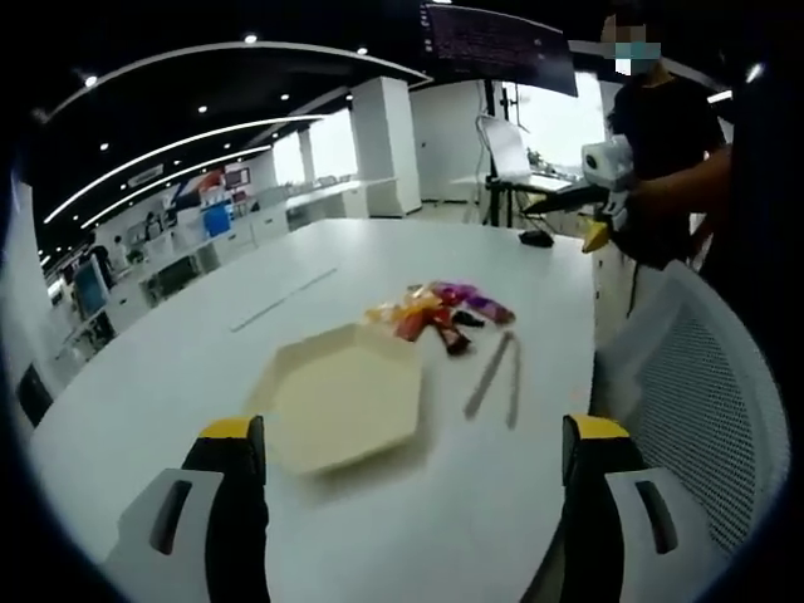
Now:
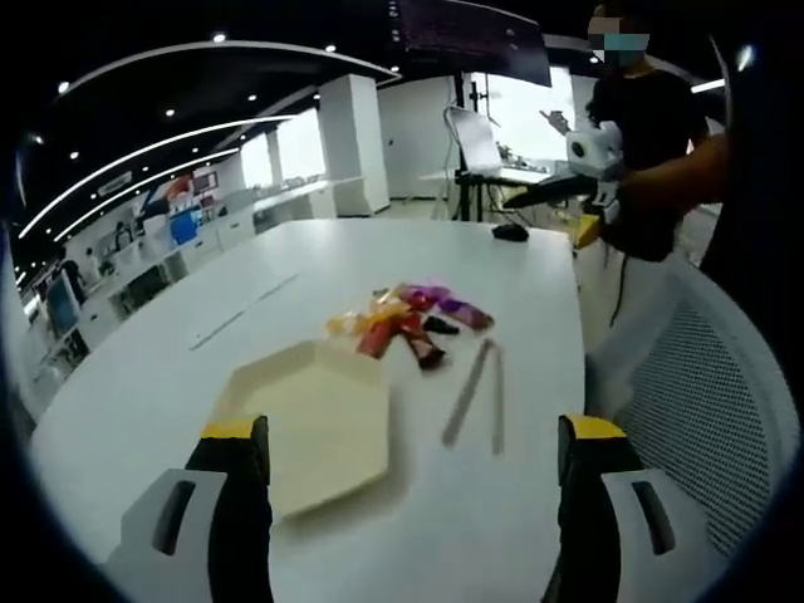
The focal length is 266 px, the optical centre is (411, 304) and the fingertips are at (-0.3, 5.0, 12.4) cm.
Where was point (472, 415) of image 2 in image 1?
[491, 394]
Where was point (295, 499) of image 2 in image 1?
[326, 458]
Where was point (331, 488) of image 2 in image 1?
[364, 446]
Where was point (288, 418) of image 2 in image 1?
[325, 391]
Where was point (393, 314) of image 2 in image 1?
[426, 307]
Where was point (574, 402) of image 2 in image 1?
[582, 392]
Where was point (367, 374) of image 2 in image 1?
[402, 355]
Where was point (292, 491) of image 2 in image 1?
[323, 451]
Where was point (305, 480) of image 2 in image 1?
[339, 441]
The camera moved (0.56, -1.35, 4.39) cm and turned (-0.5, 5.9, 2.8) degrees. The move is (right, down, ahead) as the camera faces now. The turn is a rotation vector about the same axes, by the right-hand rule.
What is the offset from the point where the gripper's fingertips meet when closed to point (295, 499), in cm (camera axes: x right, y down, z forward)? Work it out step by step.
Same point in image 1: (326, 458)
Lens distortion: too large to triangulate
Estimated depth ≈ 15.8 cm
Right of the camera ≈ -9.5 cm
Down from the camera ≈ 15.9 cm
From the fingertips = (right, down, depth) - fingertips = (-9.5, 15.9, 15.8) - (-0.3, 5.0, 12.4) = (-9.2, 10.9, 3.4) cm
Between the fingers? no
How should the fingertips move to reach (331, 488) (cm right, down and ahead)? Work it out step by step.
Same point in image 1: (364, 446)
Lens distortion: too large to triangulate
Estimated depth ≈ 16.4 cm
Right of the camera ≈ -6.3 cm
Down from the camera ≈ 14.3 cm
From the fingertips = (right, down, depth) - fingertips = (-6.3, 14.3, 16.4) - (-0.3, 5.0, 12.4) = (-6.0, 9.3, 4.0) cm
Between the fingers? no
